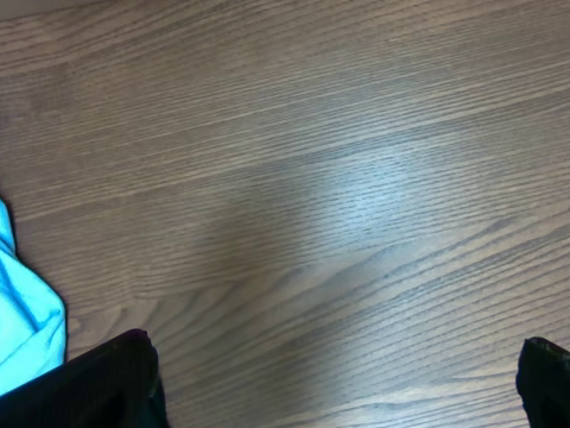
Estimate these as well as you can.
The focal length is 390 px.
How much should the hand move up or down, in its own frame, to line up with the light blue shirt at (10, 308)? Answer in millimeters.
Down by 119 mm
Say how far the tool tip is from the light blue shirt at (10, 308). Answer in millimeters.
About 318 mm
